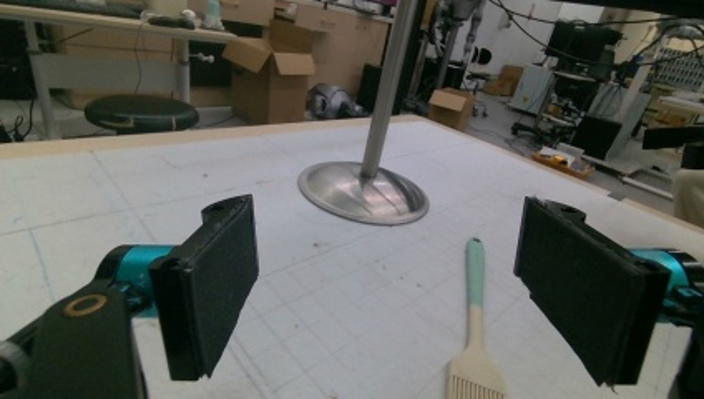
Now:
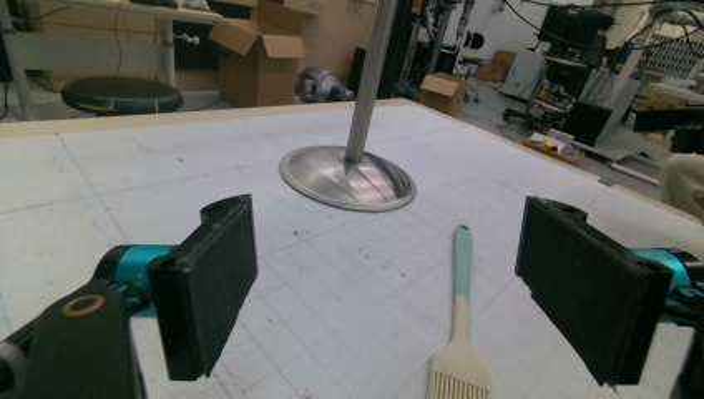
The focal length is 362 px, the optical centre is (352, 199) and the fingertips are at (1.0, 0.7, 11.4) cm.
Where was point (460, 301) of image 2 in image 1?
[474, 310]
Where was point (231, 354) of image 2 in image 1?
[262, 357]
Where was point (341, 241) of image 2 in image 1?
[359, 253]
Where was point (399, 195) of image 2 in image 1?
[412, 209]
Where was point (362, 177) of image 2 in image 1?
[377, 191]
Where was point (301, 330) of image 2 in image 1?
[325, 335]
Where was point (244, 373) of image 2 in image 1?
[275, 374]
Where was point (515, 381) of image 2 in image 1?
[529, 386]
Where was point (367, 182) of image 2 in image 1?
[382, 196]
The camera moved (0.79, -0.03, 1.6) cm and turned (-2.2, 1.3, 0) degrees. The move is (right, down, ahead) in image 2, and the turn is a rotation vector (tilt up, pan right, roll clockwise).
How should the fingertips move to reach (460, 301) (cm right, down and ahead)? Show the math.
Same point in image 1: (474, 310)
Lens distortion: small
Corrected for the turn = (474, 310) rotated by (2.2, -1.3, 0) degrees = (464, 294)
Shift in y = 294 - 301 = -7 px, too small to triangulate
Depth by eye ~ 25.0 cm
Right of the camera = (x - centre x) * depth / focal length = (460 - 352) * 25.0 / 362 = 7.5 cm
Down from the camera = (y - centre y) * depth / focal length = (301 - 199) * 25.0 / 362 = 7.0 cm
Offset = (right, down, depth) - fingertips = (7.5, 7.0, 25.0) - (1.0, 0.7, 11.4) = (6.5, 6.3, 13.6) cm
Would closing now pinch that exact spot? no
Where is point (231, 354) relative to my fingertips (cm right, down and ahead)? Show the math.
Same point in image 1: (262, 357)
Lens distortion: small
Corrected for the turn = (262, 357) rotated by (2.2, -1.3, 0) degrees = (255, 342)
Shift in x = 255 - 231 = 24 px
Pixels from centre = 255 - 352 = -97 px
Depth = (focal length * move right - pixels from centre * move ahead) / shift = (362 * 0.79 - (-97) * 1.6) / 24 = (285.98 - (-155.2)) / 24 = 441.18 / 24 = 18.4 cm
Right of the camera = (x - centre x) * depth / focal length = (231 - 352) * 18.4 / 362 = -6.2 cm
Down from the camera = (y - centre y) * depth / focal length = (354 - 199) * 18.4 / 362 = 7.9 cm
Offset = (right, down, depth) - fingertips = (-6.2, 7.9, 18.4) - (1.0, 0.7, 11.4) = (-7.2, 7.2, 7.0) cm
Would closing now pinch that exact spot? no
